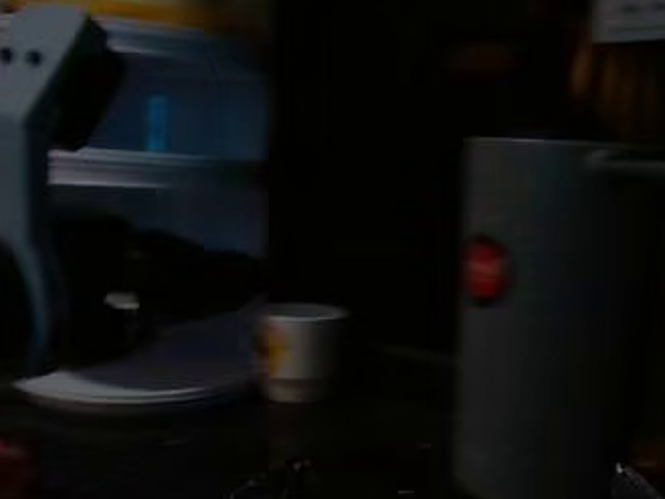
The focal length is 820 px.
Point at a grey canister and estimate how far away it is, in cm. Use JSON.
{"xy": [571, 225], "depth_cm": 48.2}
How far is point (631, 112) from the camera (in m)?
0.58
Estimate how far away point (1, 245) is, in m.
0.29
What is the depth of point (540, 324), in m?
0.50
